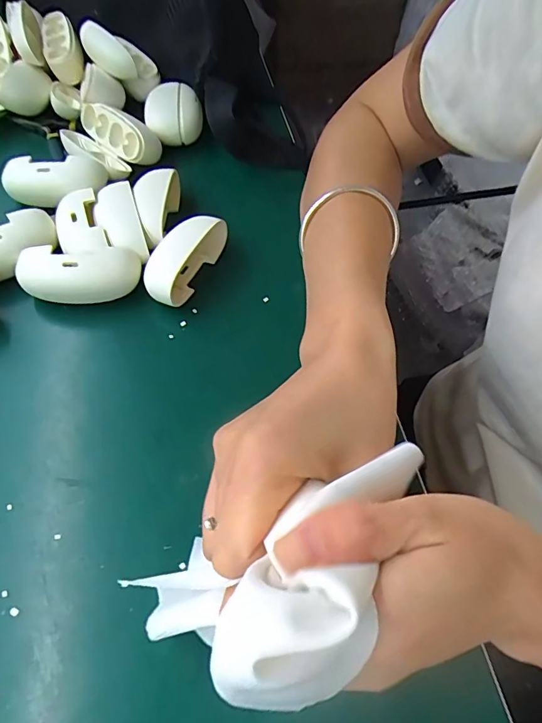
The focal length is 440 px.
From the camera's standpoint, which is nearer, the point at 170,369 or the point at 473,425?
the point at 170,369

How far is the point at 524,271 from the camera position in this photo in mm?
223

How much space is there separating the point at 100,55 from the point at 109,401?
10.89 inches

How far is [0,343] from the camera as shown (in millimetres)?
263

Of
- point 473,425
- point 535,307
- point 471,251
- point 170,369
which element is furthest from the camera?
point 471,251

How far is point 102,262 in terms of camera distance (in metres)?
0.26

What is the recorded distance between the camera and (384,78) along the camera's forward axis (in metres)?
0.29

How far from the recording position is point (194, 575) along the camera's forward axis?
0.19m

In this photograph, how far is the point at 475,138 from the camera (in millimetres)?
239

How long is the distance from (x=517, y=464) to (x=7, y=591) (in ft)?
1.02

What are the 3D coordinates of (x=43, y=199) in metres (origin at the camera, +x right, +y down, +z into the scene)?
(-0.154, -0.110, 0.299)

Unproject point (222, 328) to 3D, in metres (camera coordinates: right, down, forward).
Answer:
(-0.029, -0.020, 0.266)

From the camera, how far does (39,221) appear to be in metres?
0.28

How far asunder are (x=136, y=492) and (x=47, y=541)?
4.2 centimetres

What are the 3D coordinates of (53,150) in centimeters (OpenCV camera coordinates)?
(-17.6, -17.0, 35.6)

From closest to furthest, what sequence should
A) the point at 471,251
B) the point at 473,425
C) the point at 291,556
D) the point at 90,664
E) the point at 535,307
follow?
the point at 291,556, the point at 90,664, the point at 535,307, the point at 473,425, the point at 471,251

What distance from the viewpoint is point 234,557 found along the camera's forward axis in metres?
0.14

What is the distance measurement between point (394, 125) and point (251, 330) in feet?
0.52

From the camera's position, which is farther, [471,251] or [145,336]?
[471,251]

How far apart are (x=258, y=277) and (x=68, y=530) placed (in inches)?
7.20

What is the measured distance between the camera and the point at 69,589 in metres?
0.19

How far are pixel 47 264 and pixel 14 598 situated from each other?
169 mm

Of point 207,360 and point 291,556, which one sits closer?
point 291,556
